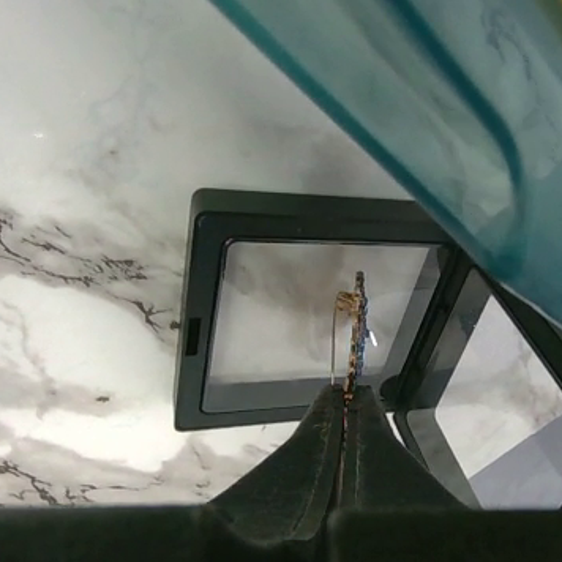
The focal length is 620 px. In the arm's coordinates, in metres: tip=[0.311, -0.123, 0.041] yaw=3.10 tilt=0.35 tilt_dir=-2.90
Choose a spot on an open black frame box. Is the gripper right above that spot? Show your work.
Open black frame box: at (292, 313)
Spot straight below the gripper: (317, 319)
Error right in the picture ≈ -0.006 m
Error up in the picture ≈ 0.004 m
Picture right, in the arm's axes = (cos(yaw), sin(yaw)) = (cos(3.10), sin(3.10)) = (-0.999, 0.042)
Picture up, in the arm's axes = (-sin(yaw), cos(yaw)) = (-0.042, -0.999)
Move = error right · picture right + error up · picture up = -0.006 · (-0.999, 0.042) + 0.004 · (-0.042, -0.999) = (0.006, -0.004) m
Goal = tip + move = (0.311, -0.123) + (0.006, -0.004) = (0.317, -0.127) m
Length of the move = √(0.006² + (-0.004)²) = 0.007 m
Lined up (within 0.02 m)? 0.007 < 0.02, so yes
